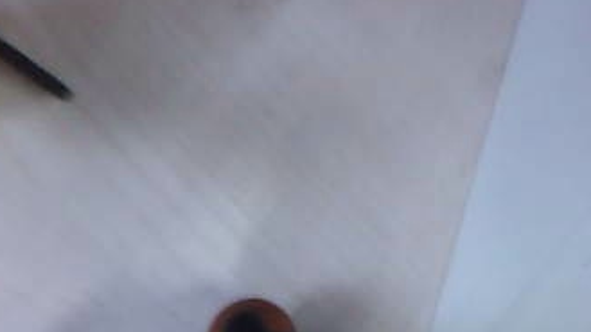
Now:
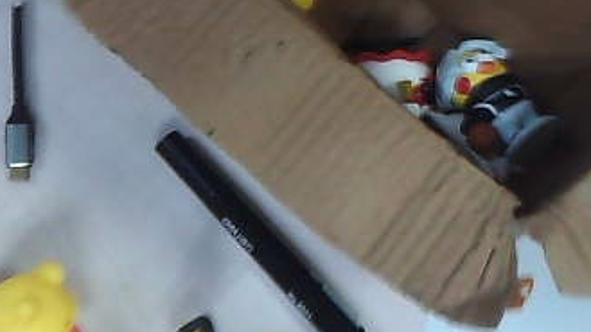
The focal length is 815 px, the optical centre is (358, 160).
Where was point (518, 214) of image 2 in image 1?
out of view
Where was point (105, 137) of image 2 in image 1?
out of view
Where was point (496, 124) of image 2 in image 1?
out of view
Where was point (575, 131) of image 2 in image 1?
out of view
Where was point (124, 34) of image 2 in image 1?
out of view
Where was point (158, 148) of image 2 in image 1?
out of view
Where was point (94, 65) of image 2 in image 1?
out of view
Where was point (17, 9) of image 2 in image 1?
out of view
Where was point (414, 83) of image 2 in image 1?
out of view
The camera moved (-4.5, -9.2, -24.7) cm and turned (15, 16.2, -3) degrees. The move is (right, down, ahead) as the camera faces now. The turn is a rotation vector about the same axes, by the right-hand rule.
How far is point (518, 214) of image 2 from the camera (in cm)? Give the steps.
Match in image 1: out of view, so can't triangulate
Depth by eye ≈ 32.6 cm
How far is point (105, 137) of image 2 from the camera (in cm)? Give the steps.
Match in image 1: out of view, so can't triangulate
Depth by eye ≈ 40.9 cm
